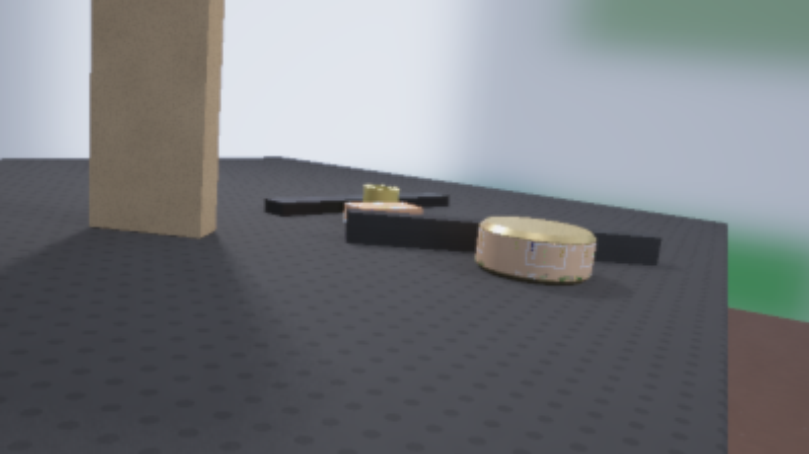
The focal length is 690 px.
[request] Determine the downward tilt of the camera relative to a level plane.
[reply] 9 deg.
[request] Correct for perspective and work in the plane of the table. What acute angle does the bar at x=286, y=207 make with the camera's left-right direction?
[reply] 52 deg.
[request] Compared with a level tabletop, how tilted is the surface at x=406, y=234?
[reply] 90 deg.
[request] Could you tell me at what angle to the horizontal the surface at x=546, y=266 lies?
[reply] 90 deg.
